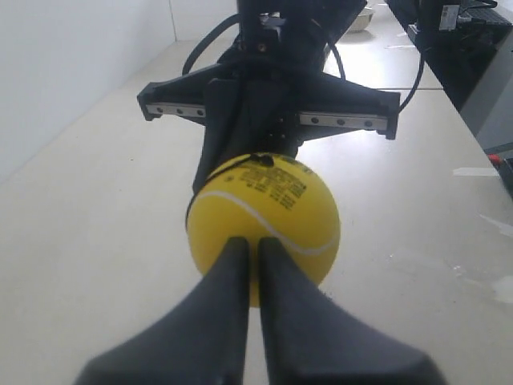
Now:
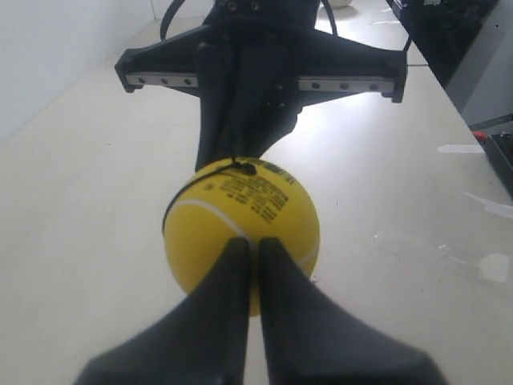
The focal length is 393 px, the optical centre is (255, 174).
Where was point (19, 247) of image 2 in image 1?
[47, 256]
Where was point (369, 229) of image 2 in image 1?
[385, 249]
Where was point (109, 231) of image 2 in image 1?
[132, 243]
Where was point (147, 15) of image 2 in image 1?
[169, 37]
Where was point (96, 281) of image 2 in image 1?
[120, 291]
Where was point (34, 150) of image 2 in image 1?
[61, 164]
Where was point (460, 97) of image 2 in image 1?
[475, 120]
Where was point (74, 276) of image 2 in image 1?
[98, 286]
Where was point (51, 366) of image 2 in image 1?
[77, 371]
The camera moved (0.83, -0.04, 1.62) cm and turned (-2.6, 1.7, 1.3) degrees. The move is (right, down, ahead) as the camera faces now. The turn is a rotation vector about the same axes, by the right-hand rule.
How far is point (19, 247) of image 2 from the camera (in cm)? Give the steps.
Same point in image 1: (47, 256)
Lens distortion: small
Without the rotation = (47, 256) rotated by (2.6, -1.7, -1.3) degrees = (35, 244)
Parallax in x = 35 - 19 = 16 px
Pixels from centre = 35 - 255 = -220 px
Depth = (focal length * move right - pixels from centre * move ahead) / parallax = (393 * 0.83 - (-220) * 1.62) / 16 = (326.19 - (-356.4)) / 16 = 682.59 / 16 = 42.7 cm
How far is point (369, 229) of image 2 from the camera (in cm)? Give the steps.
Same point in image 1: (385, 249)
Lens distortion: small
Without the rotation = (385, 249) rotated by (2.6, -1.7, -1.3) degrees = (373, 227)
Parallax in x = 373 - 369 = 4 px, too small to triangulate
Estimated depth: about 41.6 cm
